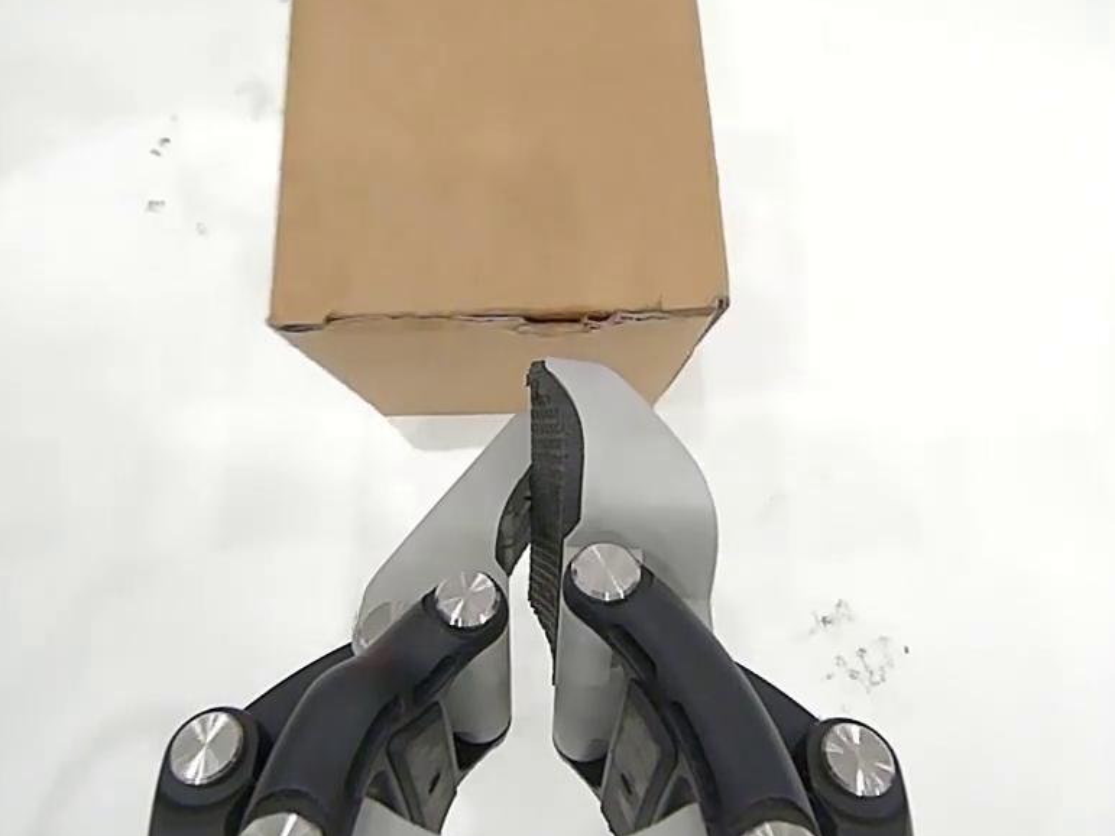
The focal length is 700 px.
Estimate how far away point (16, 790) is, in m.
0.187
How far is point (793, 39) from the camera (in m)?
0.222
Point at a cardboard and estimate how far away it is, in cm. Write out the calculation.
Location: (501, 156)
Edges: (280, 193), (715, 166)
Size in the image = √((715 − 280)² + (193 − 166)²) = 436 px
True size ≈ 8.1 cm
Distance from the camera = focal length × true size ÷ size in the image = 700 × 8.1 ÷ 436 = 13.0 cm
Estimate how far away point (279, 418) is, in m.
0.204
